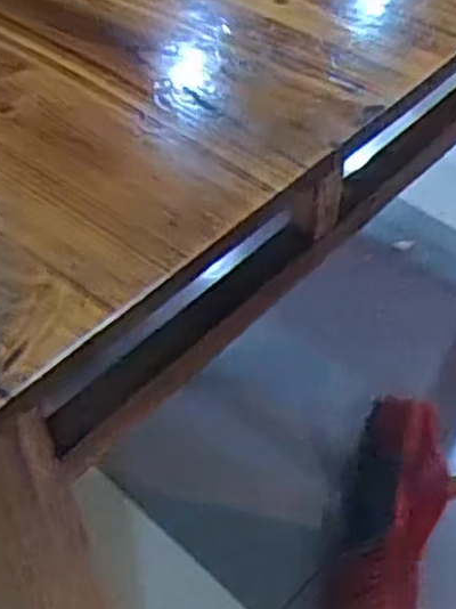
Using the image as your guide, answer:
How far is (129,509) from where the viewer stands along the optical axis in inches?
43.64

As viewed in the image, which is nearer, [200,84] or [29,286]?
[29,286]

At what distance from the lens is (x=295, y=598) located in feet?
3.337

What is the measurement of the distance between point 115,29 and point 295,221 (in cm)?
20.0

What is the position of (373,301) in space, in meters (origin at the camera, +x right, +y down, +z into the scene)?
(0.250, -0.005, 1.350)

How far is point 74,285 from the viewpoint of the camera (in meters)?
0.425

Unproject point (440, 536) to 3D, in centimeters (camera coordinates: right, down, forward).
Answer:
(28.4, 31.0, 104.3)

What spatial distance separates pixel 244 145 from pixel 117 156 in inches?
3.15

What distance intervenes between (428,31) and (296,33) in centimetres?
9.9

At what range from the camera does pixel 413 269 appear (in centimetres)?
141.4

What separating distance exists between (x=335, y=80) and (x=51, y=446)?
1.014ft

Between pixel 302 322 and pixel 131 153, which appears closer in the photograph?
pixel 131 153

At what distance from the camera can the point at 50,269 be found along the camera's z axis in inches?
17.17

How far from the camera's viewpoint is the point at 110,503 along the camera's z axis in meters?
1.108

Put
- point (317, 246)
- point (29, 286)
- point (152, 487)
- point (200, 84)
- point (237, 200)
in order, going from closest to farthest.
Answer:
point (29, 286) < point (237, 200) < point (200, 84) < point (317, 246) < point (152, 487)

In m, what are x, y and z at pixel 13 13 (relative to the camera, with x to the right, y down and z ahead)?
(-0.167, -0.226, 0.622)

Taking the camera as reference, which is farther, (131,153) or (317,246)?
(317,246)

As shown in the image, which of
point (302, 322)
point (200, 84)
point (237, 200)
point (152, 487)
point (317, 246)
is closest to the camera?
point (237, 200)

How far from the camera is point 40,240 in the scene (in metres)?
0.451

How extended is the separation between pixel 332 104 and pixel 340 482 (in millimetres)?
694

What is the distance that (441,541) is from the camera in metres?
1.037

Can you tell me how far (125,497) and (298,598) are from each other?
274 millimetres

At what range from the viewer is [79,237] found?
449mm
